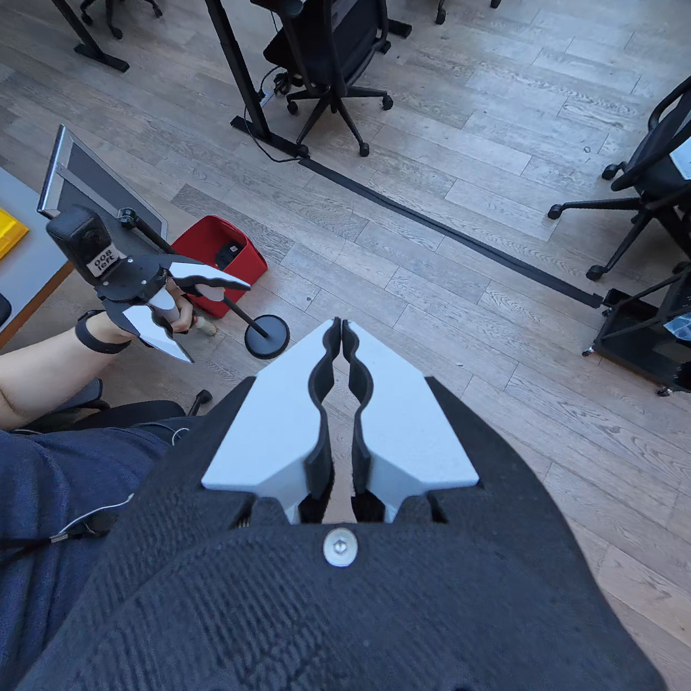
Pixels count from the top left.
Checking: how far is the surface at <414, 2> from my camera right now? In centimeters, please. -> About 212.2 centimeters.
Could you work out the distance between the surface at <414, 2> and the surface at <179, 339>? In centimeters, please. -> 290.4 centimeters
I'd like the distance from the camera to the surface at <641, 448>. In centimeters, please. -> The camera is 124.1 centimeters from the surface at <641, 448>.
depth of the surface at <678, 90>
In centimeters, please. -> It's 115.3 centimeters away.
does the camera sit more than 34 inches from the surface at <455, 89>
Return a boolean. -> true
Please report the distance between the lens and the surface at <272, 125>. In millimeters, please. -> 1962 millimeters from the camera.
